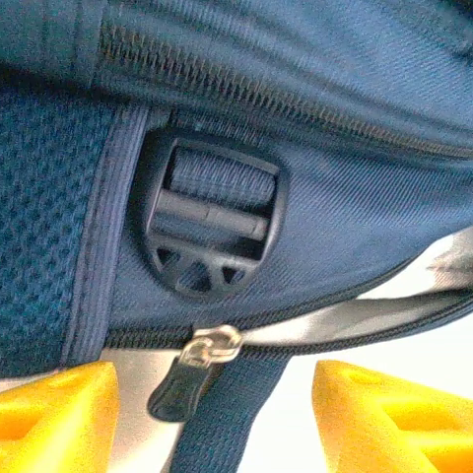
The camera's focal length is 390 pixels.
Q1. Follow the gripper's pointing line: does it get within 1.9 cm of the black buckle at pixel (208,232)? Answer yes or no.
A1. No

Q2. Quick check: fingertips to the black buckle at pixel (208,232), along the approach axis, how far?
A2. Roughly 1.9 cm

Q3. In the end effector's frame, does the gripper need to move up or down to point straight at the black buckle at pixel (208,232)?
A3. Up

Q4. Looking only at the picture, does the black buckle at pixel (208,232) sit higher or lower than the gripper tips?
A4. Higher

